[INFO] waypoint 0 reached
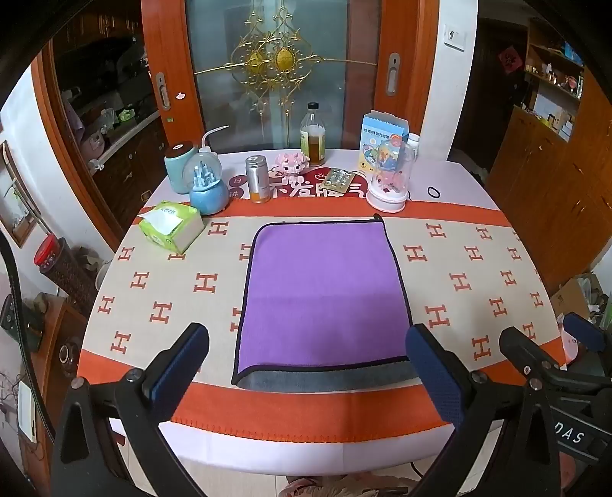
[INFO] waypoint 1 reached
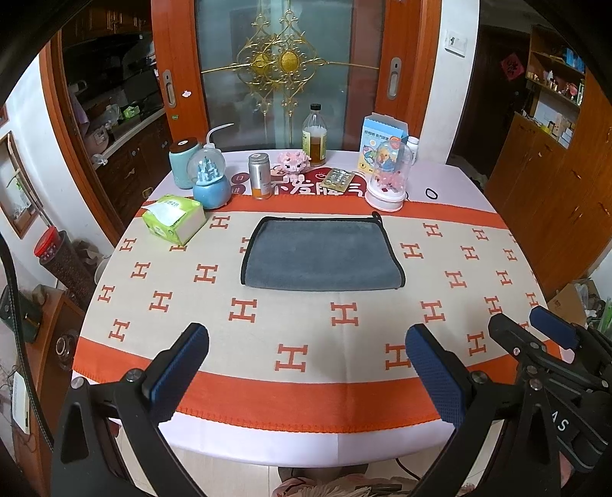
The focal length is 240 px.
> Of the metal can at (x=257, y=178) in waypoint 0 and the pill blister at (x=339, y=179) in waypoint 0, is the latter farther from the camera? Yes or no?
Yes
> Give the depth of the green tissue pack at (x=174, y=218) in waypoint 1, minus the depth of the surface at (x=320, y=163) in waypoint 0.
-23.3 centimeters
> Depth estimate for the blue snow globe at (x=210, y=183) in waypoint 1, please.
51.4 centimeters
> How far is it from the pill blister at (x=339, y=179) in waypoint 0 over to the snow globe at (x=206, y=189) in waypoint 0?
35.2 centimeters
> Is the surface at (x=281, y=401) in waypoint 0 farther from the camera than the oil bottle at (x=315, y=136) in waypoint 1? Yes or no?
No
